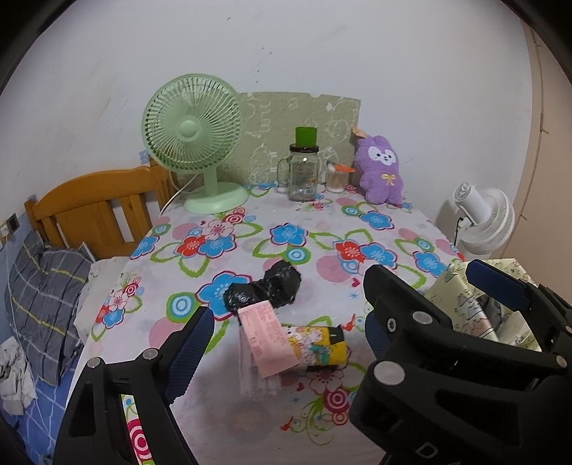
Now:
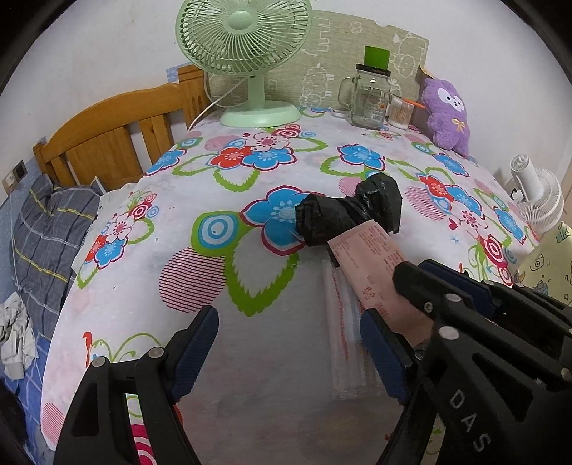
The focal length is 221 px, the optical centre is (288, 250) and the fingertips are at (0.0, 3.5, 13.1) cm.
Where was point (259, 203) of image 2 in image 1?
[207, 286]
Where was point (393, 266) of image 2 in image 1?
[271, 327]
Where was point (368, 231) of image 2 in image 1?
[262, 307]
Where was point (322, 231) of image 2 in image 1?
[239, 306]
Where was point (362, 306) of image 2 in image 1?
[250, 347]
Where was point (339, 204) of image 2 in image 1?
[251, 287]
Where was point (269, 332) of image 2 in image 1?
[209, 365]
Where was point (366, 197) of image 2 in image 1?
[268, 280]
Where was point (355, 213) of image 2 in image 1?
[260, 292]
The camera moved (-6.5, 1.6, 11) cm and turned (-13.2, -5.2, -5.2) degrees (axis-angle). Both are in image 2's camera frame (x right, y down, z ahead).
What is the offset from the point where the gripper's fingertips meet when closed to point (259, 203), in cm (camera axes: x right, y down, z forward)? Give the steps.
Same point in image 1: (207, 286)
Lens distortion: too large to triangulate
Depth ≈ 21.3 cm
Right of the camera = (x - centre x) · depth / focal length = (259 - 288) · 21.3 / 221 = -2.8 cm
Down from the camera = (y - centre y) · depth / focal length = (203 - 250) · 21.3 / 221 = -4.5 cm
From the fingertips = (right, down, depth) - fingertips = (-2.8, -4.5, 21.3) - (0.0, 3.5, 13.1) = (-2.8, -8.0, 8.2) cm
Between the fingers? no
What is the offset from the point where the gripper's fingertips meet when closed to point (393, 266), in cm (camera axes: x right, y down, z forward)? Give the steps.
Same point in image 1: (271, 327)
Lens distortion: too large to triangulate
Depth ≈ 12.5 cm
Right of the camera ≈ 6.5 cm
Down from the camera ≈ 1.0 cm
From the fingertips = (right, down, depth) - fingertips = (6.5, 1.0, 12.5) - (0.0, 3.5, 13.1) = (6.5, -2.5, -0.6) cm
Between the fingers? no
